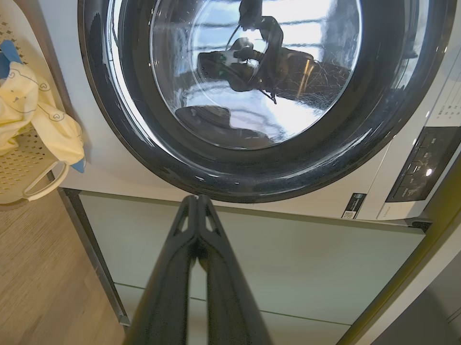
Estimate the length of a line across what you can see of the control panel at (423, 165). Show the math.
True size: about 14.5 cm
Endpoints: (402, 202), (446, 126)
Size in the image = sqrt((446 - 402)^2 + (202 - 126)^2) = 88 px
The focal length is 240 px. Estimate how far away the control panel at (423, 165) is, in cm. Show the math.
Distance = focal length * true size / size in the image = 240 * 14.5 / 88 = 39.5 cm
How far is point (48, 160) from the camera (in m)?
0.437
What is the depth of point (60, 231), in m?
0.658
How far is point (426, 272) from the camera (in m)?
0.490
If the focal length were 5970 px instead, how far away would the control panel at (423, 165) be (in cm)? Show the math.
Distance = focal length * true size / size in the image = 5970 * 14.5 / 88 = 983.7 cm
